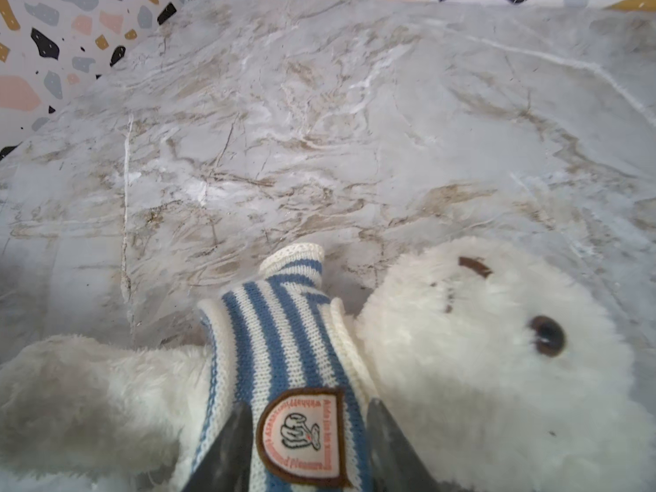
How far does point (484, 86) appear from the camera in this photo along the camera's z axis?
34.2 centimetres

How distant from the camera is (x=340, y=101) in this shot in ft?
1.204

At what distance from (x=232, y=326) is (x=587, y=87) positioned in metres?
0.403

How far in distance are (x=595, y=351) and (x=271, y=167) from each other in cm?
29.0

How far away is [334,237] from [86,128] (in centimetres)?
42.6

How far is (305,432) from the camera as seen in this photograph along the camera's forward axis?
11.9cm

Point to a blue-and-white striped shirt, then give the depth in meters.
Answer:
(283, 343), 0.143 meters

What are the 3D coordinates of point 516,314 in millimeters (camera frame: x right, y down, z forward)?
(76, 26, 125)

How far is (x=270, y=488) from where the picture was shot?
111 mm

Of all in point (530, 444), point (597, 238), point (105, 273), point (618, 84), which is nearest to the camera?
point (530, 444)

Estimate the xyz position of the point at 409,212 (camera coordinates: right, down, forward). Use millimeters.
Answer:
(72, -28, 274)

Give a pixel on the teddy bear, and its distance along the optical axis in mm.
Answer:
(488, 352), 122 mm

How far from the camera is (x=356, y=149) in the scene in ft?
1.058

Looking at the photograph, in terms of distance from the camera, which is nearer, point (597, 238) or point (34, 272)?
point (597, 238)

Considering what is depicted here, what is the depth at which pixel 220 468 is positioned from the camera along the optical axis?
0.066 m

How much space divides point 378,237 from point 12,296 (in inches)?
14.86

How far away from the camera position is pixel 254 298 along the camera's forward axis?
0.163 m

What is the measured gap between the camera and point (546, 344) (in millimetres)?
124

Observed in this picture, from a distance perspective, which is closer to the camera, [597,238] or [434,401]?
[434,401]
